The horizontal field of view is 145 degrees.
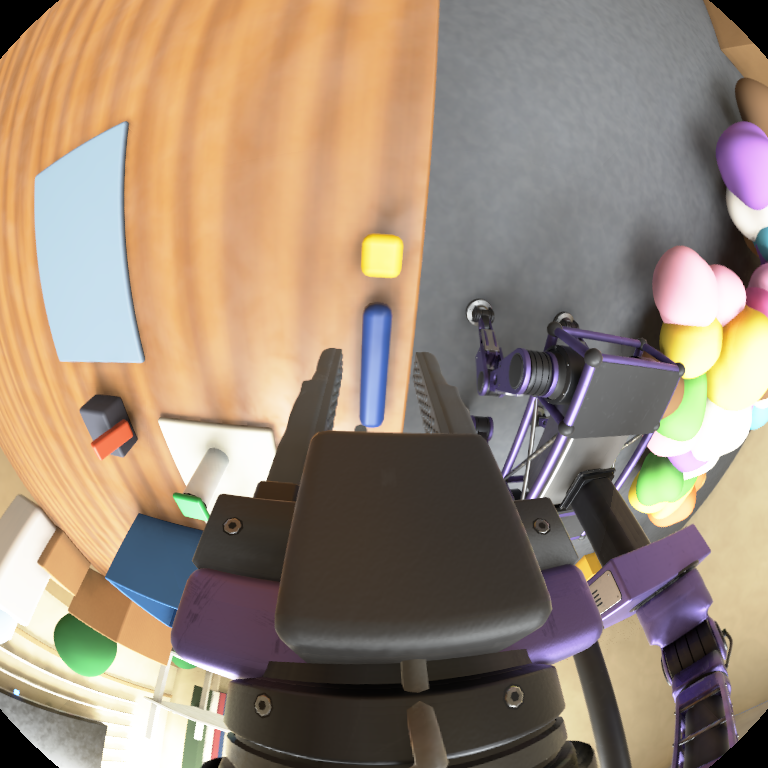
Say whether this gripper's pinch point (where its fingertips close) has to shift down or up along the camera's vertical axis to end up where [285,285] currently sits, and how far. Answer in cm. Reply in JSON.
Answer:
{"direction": "up", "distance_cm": 5.7}

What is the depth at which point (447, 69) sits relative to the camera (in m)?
0.558

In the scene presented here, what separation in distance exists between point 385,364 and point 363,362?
1.5cm

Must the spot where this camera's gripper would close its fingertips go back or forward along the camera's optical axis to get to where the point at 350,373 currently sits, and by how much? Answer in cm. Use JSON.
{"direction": "forward", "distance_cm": 6.4}

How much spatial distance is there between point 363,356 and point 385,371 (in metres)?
0.019

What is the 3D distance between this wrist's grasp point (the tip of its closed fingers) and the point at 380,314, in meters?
0.041

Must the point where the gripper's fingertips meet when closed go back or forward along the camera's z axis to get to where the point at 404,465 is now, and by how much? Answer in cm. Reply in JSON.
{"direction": "back", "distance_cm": 12.4}

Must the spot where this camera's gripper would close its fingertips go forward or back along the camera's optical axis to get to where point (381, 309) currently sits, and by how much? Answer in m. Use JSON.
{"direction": "forward", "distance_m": 0.024}

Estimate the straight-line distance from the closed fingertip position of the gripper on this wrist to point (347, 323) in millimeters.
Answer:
59

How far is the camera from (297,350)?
0.221 metres

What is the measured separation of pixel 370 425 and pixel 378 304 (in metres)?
0.094

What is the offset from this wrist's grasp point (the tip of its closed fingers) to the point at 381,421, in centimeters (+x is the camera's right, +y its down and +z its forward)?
(0.1, 4.1, 6.8)

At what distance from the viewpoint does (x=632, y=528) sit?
0.415 meters

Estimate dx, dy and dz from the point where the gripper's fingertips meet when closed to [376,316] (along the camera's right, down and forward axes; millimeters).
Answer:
(-2, -32, 24)

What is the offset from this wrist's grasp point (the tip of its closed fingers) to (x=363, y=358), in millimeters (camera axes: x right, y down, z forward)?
(-11, -6, 41)

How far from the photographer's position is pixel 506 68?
536 millimetres

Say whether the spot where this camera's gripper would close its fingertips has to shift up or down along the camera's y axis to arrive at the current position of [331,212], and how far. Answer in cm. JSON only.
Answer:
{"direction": "up", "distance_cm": 10.0}

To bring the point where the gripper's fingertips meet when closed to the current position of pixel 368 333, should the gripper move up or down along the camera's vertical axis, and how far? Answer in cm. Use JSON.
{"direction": "up", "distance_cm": 2.2}

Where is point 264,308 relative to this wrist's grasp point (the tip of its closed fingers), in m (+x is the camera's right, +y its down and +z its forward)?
(-0.084, -0.043, 0.036)

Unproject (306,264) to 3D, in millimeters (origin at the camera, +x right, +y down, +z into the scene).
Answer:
(-53, -81, 190)
